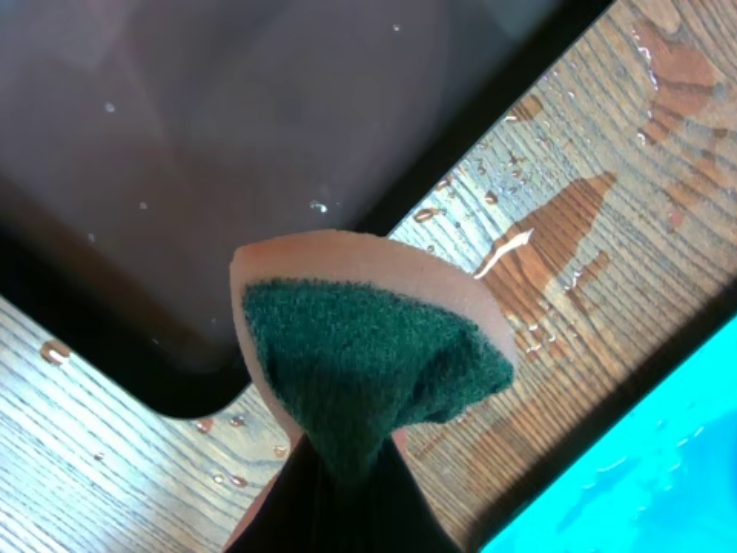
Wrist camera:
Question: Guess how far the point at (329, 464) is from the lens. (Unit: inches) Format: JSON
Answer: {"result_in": 3.2}

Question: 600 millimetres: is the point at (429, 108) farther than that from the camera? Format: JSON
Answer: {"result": false}

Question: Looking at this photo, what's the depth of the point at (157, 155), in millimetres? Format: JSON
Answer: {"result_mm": 212}

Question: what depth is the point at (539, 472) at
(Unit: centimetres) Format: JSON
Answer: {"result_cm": 28.6}

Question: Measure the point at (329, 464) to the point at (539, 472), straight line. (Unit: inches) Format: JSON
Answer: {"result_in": 9.6}

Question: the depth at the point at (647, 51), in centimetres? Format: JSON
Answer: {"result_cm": 24.3}

